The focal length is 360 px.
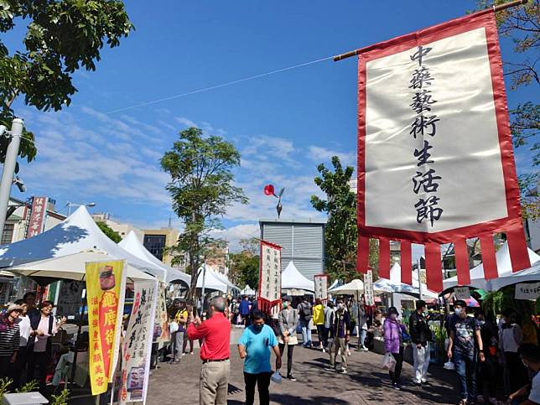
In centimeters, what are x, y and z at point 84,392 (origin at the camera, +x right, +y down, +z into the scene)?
(-376, 384, 723)

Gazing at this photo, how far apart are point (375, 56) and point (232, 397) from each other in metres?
6.55

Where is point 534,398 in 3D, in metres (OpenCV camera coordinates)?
(2.57, 1.90, 3.46)

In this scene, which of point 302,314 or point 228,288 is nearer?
point 302,314

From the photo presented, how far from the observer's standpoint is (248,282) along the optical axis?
187ft

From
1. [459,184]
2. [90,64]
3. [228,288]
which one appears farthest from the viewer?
[228,288]

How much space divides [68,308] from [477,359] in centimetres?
1420

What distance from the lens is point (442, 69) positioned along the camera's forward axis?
3879 millimetres

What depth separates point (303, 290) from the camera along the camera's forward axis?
2269 cm

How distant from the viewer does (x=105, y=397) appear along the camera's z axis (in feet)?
22.0

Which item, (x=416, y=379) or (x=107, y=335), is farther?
(x=416, y=379)

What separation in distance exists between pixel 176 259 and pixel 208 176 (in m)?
4.79

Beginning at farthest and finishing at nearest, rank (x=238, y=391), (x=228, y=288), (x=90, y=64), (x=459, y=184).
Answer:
(x=228, y=288) → (x=238, y=391) → (x=90, y=64) → (x=459, y=184)

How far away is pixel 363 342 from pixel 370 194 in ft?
39.8

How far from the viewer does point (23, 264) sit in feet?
24.3

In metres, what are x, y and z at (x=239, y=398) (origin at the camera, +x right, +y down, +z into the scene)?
(-0.60, 3.82, 6.95)

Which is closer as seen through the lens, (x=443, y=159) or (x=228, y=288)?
(x=443, y=159)

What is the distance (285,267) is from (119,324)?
21.1 metres

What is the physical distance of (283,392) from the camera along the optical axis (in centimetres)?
747

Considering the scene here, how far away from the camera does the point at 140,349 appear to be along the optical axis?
5.63 meters

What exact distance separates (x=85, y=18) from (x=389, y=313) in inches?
339

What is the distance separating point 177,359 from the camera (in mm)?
10711

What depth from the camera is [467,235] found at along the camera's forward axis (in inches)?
130
